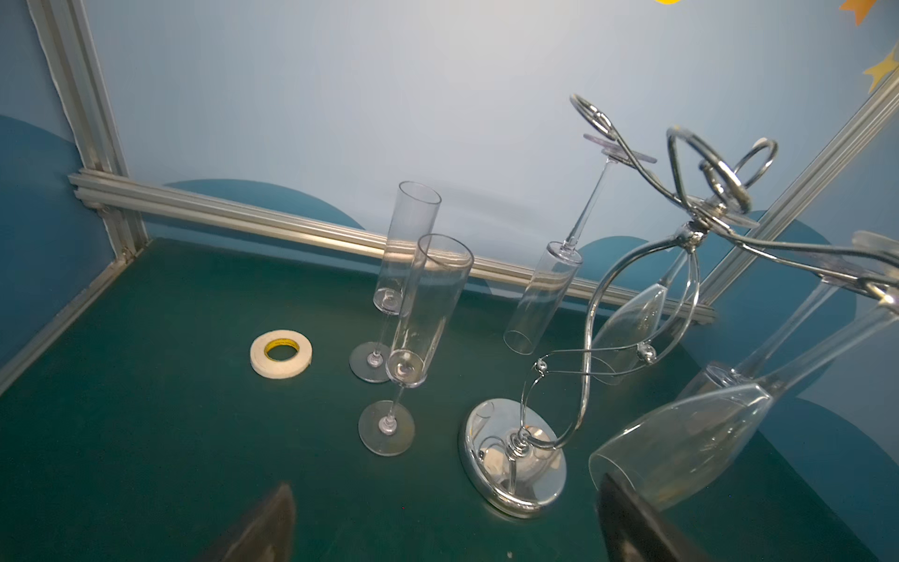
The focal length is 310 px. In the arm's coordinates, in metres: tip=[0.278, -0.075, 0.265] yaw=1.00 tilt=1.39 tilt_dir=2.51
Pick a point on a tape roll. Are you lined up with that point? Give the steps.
Tape roll: at (269, 367)
Where the gripper would land, going straight down: below the image
Gap right in the image ≈ -0.141 m
Gap up in the image ≈ 0.228 m
Image right, in the arm's axes = (cos(yaw), sin(yaw)) = (cos(1.00), sin(1.00)) = (0.540, 0.841)
Image up, in the arm's axes = (-sin(yaw), cos(yaw)) = (-0.841, 0.540)
Move = gap right × image right + gap up × image up = -0.141 × (0.540, 0.841) + 0.228 × (-0.841, 0.540) = (-0.268, 0.005) m
Target = tip + move = (0.278, -0.075) + (-0.268, 0.005) = (0.010, -0.070) m
Distance to move = √((-0.268)² + 0.005²) = 0.268 m
Lined up (within 0.02 m)? 0.268 ≥ 0.02, so no
